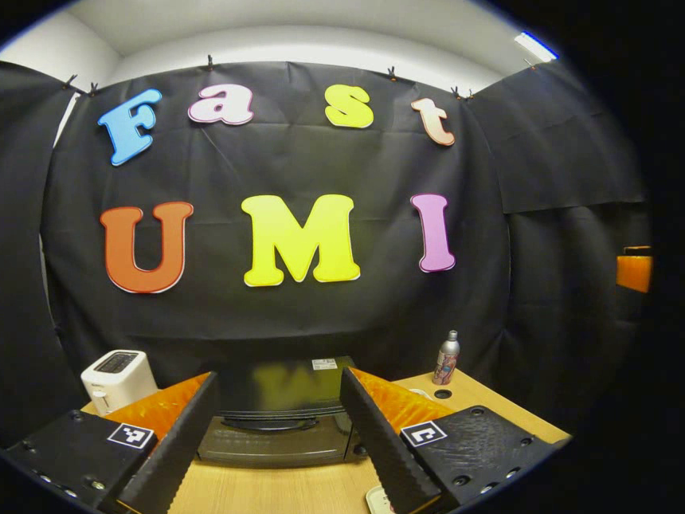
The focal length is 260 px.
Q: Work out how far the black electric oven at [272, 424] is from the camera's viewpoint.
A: The depth is 252 mm.
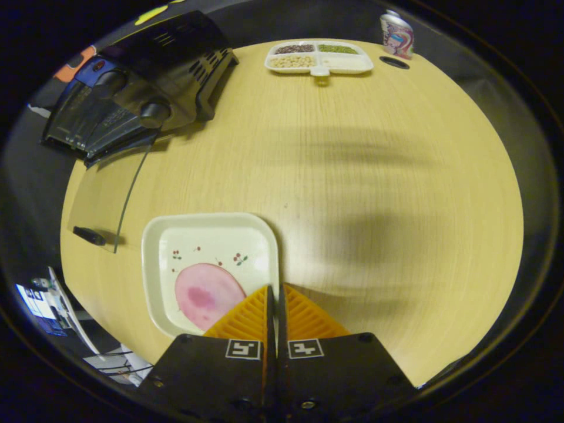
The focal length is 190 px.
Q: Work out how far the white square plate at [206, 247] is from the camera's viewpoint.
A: The depth is 150 mm.
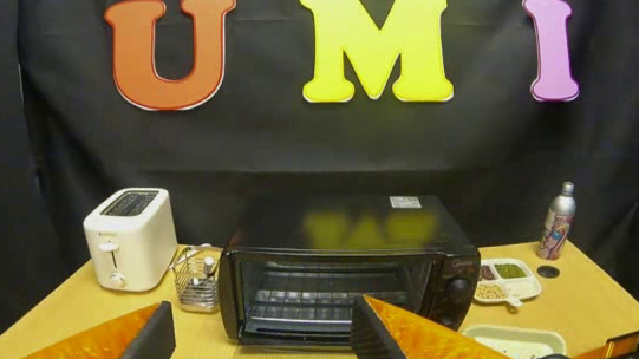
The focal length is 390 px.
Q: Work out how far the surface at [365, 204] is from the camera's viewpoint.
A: The depth is 570 mm.
